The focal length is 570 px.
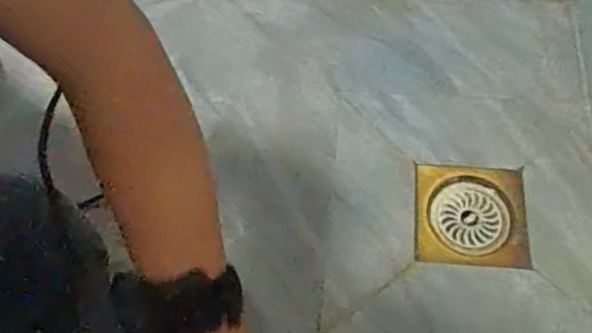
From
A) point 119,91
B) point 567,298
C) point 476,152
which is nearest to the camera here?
point 119,91

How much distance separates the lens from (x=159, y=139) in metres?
0.31

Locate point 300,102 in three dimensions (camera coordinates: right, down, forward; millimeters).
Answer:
(5, -67, 598)

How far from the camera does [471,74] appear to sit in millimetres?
609

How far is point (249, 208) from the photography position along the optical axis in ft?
1.76

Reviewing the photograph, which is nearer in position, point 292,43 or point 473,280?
point 473,280

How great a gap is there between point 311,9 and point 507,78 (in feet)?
0.76

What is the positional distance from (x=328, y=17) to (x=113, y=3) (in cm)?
41.1

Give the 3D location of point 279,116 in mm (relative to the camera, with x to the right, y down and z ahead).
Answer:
(-17, -52, 592)

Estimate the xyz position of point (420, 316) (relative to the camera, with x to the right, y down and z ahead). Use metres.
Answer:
(0.105, 0.127, 0.485)

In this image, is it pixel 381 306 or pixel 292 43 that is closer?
pixel 381 306

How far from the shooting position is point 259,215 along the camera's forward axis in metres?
0.53

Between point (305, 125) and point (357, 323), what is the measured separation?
20.8 centimetres

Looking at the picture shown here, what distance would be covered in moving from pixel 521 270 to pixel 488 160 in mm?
113

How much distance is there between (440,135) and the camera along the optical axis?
1.900 feet

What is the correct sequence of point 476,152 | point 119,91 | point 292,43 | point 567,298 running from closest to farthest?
1. point 119,91
2. point 567,298
3. point 476,152
4. point 292,43

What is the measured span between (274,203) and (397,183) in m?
0.12

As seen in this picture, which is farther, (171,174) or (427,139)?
(427,139)

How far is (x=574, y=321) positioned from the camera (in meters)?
0.47

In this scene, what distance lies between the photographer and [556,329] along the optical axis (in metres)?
0.47

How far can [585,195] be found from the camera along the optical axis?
531mm

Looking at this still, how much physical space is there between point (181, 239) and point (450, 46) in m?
0.42

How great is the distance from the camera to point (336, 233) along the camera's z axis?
1.731ft
